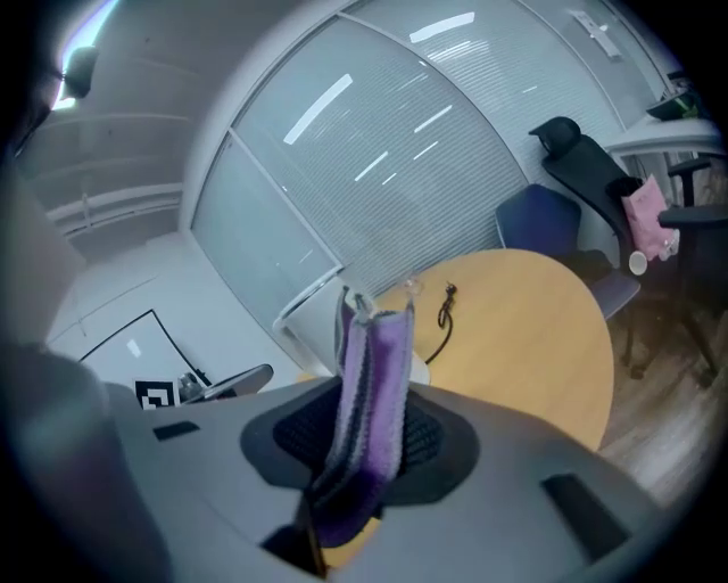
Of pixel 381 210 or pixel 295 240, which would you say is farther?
pixel 295 240

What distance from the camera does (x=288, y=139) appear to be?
2.413ft

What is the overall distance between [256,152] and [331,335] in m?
1.292

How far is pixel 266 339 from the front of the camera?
1.463 metres

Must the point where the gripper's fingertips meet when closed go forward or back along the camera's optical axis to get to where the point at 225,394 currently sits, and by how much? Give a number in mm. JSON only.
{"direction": "forward", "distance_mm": 54}

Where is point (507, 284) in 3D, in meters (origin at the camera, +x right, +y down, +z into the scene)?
(0.338, -0.020, 0.342)

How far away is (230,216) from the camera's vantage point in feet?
3.423

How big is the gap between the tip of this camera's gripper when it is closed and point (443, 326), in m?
0.343

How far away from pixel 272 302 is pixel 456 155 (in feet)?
5.011

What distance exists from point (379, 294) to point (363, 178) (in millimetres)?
641

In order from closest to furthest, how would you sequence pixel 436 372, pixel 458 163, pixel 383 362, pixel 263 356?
pixel 383 362
pixel 436 372
pixel 458 163
pixel 263 356

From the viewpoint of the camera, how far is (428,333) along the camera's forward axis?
41.7 cm

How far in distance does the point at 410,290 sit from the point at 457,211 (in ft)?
1.538

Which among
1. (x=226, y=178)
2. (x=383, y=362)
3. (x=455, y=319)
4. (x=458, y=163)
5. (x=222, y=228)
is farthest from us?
(x=222, y=228)

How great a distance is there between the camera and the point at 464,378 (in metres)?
0.244

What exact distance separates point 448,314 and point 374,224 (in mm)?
625

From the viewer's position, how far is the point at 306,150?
752 millimetres

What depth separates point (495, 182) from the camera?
1.999ft

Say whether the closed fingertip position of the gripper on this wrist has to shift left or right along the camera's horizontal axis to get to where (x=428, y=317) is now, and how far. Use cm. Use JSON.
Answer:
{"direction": "right", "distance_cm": 18.6}

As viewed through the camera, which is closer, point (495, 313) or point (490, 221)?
point (495, 313)

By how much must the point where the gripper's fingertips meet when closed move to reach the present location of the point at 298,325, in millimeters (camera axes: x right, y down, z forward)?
(-82, -10, 108)

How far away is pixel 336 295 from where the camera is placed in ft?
0.698

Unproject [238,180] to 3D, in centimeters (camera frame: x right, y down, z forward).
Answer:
(-89.4, -78.1, 90.2)

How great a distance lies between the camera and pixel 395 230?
838 millimetres

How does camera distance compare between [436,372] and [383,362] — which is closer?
[383,362]

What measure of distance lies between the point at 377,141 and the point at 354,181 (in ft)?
0.747

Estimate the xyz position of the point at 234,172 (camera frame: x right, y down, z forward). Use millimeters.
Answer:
(-927, -845, 881)
